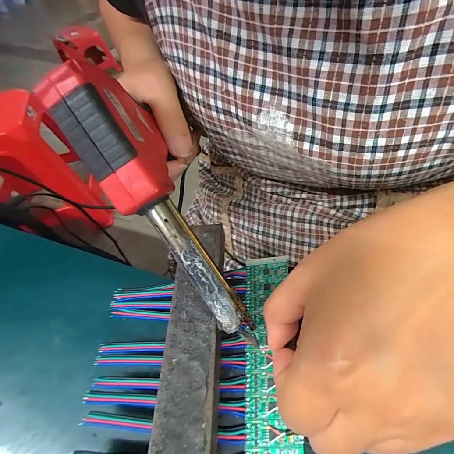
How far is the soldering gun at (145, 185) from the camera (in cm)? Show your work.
Edges: (56, 38), (254, 345)
Physical size ≈ 20.9 cm
Size in pixels = √((254 − 56)² + (345 − 38)²) = 365 px
Focal length ≈ 260 px
Distance from the camera = focal length × physical size ÷ size in pixels = 260 × 20.9 ÷ 365 = 14.9 cm
